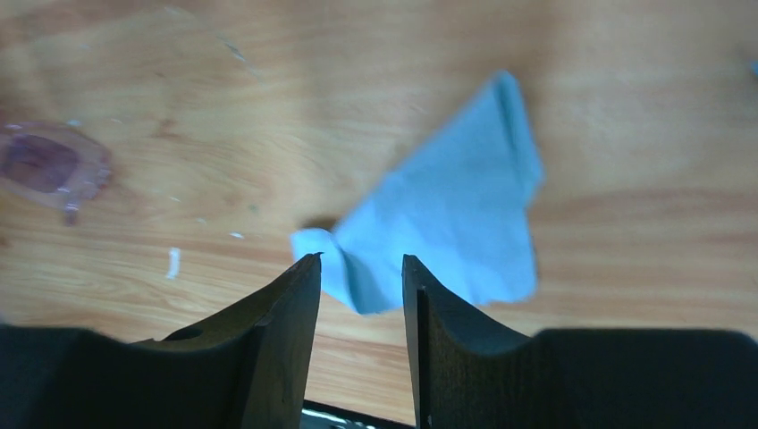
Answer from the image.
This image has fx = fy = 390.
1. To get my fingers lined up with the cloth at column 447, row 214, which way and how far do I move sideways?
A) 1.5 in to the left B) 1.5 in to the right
B)
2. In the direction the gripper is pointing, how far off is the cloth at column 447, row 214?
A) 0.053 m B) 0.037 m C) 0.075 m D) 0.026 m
D)
